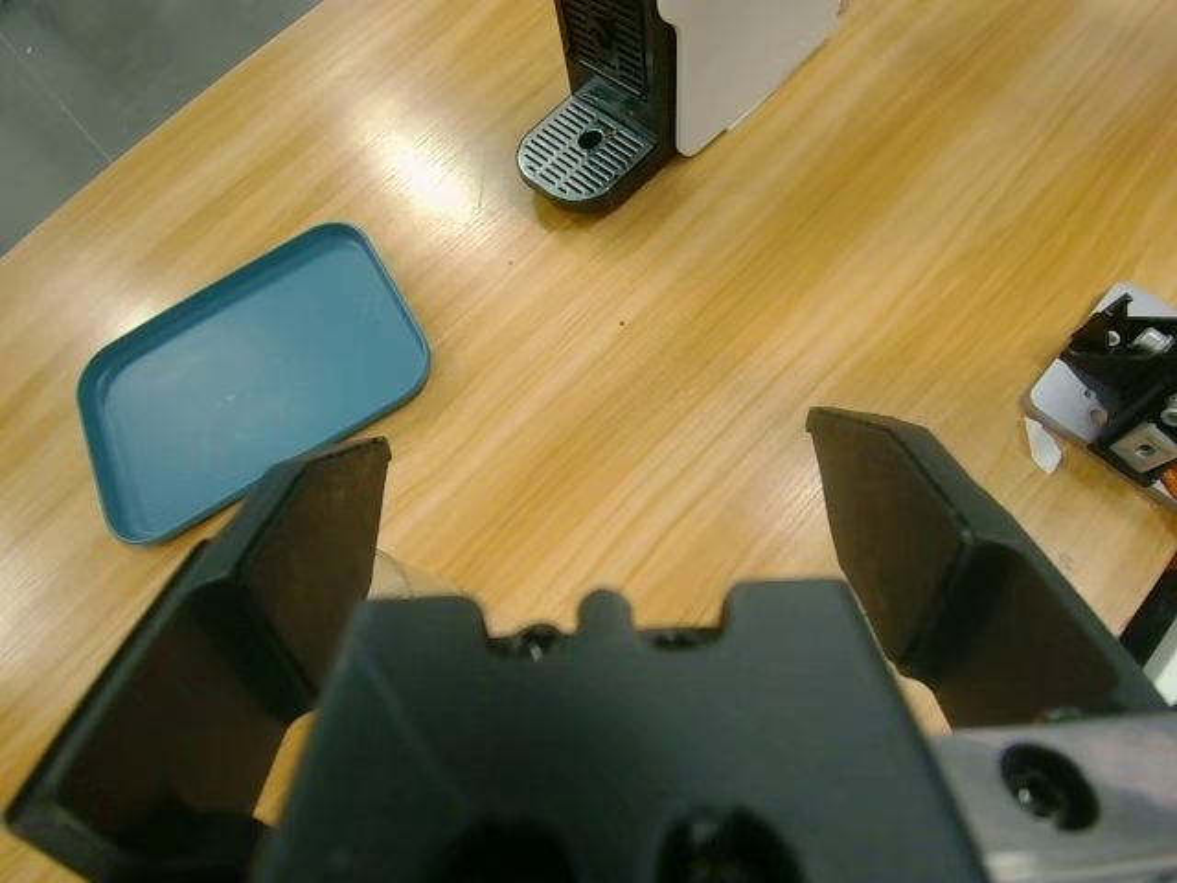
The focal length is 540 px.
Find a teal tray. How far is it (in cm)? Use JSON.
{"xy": [260, 378], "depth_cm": 38.9}
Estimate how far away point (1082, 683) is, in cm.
6.0
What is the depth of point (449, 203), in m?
0.419
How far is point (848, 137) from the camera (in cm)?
39.3
